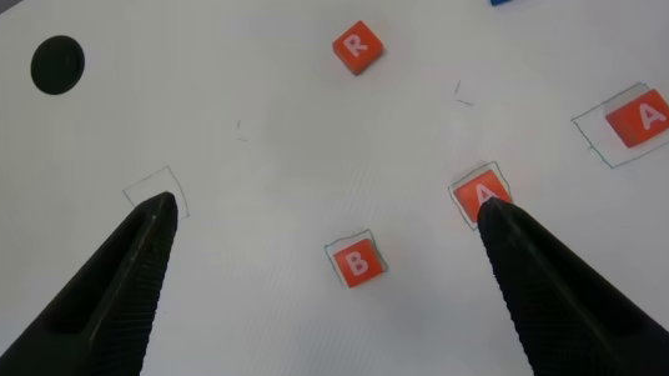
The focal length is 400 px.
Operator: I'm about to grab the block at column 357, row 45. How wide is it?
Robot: about 1.3 inches
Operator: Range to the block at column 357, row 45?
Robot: about 12.7 inches
